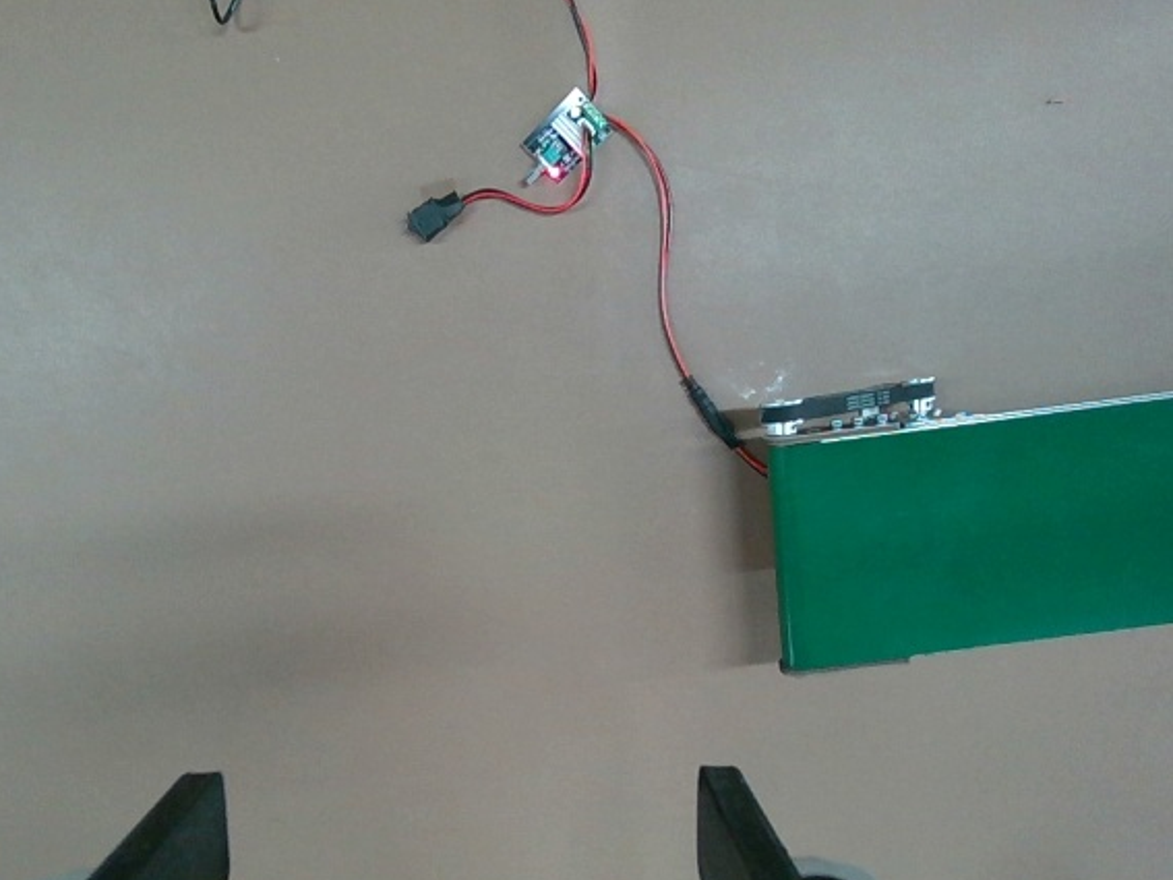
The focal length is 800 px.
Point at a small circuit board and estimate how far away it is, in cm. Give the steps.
Position in the image: (555, 143)
Opposite edges: (528, 176), (595, 108)
Size in pixels = sqrt((595 - 528)^2 + (176 - 108)^2) = 95 px
True size ≈ 6.0 cm
Distance = focal length * true size / size in pixels = 800 * 6.0 / 95 = 50.5 cm
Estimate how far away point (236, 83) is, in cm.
52.4
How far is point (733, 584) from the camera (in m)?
0.583
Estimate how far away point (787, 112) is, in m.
0.528
